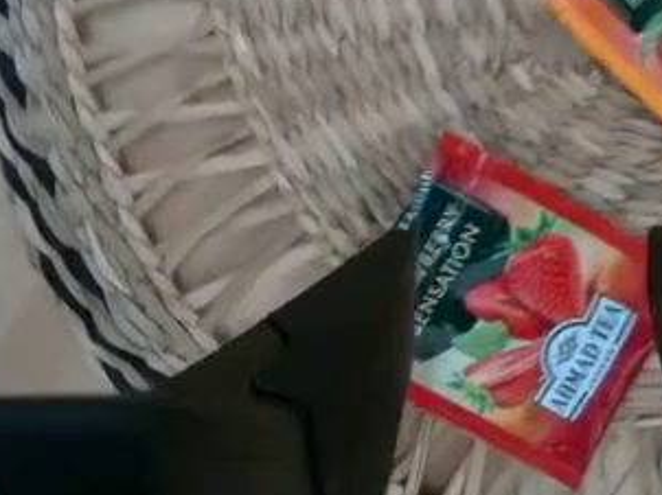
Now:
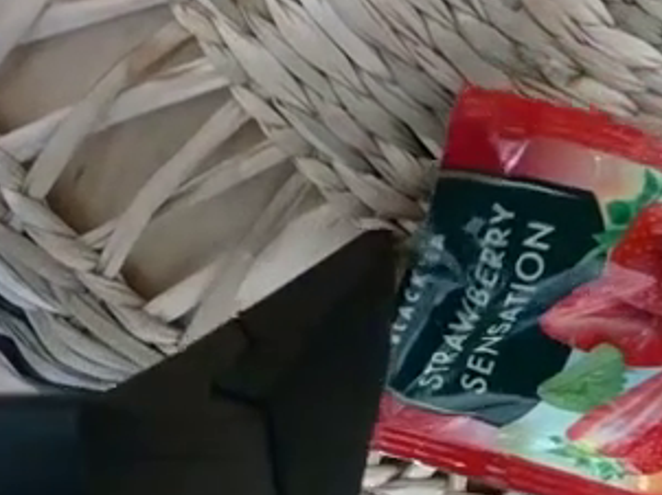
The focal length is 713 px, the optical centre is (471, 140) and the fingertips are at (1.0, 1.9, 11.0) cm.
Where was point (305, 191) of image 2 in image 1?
[298, 236]
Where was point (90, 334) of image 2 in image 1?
[145, 311]
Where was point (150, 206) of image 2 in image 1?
[202, 231]
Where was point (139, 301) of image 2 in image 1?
[179, 293]
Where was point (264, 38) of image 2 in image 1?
[294, 141]
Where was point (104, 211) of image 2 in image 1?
[173, 231]
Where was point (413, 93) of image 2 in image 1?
[372, 183]
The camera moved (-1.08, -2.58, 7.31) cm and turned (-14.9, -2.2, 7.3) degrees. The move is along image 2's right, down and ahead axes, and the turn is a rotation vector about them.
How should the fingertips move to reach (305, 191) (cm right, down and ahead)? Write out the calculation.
Match in image 1: (298, 236)
Lens distortion: small
Corrected for the turn = (298, 236) rotated by (14.9, 2.2, -7.3) degrees = (329, 69)
Shift in y = 69 − 191 = -122 px
Pixels from centre = 69 − 140 = -71 px
Depth = (focal length × move down − pixels from centre × move ahead) ÷ shift = (713 × (-2.58) − (-71) × 7.31) ÷ (-122) = (-1839.54 − (-519.01)) ÷ (-122) = -1320.53 ÷ (-122) = 10.8 cm
Right of the camera = (x − centre x) × depth ÷ focal length = (305 − 471) × 10.8 ÷ 713 = -2.5 cm
Down from the camera = (y − centre y) × depth ÷ focal length = (191 − 140) × 10.8 ÷ 713 = 0.8 cm
From the fingertips = (right, down, depth) − fingertips = (-2.5, 0.8, 10.8) − (1.0, 1.9, 11.0) = (-3.5, -1.1, -0.2) cm
Between the fingers? maybe
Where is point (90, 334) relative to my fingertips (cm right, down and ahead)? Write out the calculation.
Match in image 1: (145, 311)
Lens distortion: small
Corrected for the turn = (145, 311) rotated by (14.9, 2.2, -7.3) degrees = (199, 158)
Shift in y = 158 − 334 = -176 px
Pixels from centre = 158 − 140 = 18 px
Depth = (focal length × move down − pixels from centre × move ahead) ÷ shift = (713 × (-2.58) − 18 × 7.31) ÷ (-176) = (-1839.54 − 131.58) ÷ (-176) = -1971.12 ÷ (-176) = 11.2 cm
Right of the camera = (x − centre x) × depth ÷ focal length = (90 − 471) × 11.2 ÷ 713 = -6.0 cm
Down from the camera = (y − centre y) × depth ÷ focal length = (334 − 140) × 11.2 ÷ 713 = 3.0 cm
From the fingertips = (right, down, depth) − fingertips = (-6.0, 3.0, 11.2) − (1.0, 1.9, 11.0) = (-7.0, 1.1, 0.2) cm
Between the fingers? no
